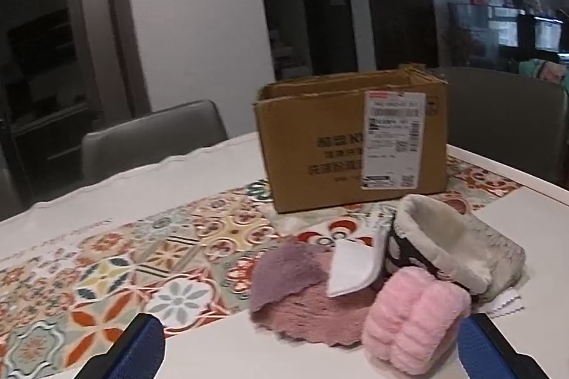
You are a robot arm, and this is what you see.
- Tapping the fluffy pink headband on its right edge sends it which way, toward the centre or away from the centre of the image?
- Toward the centre
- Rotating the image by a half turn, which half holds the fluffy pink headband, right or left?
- Left
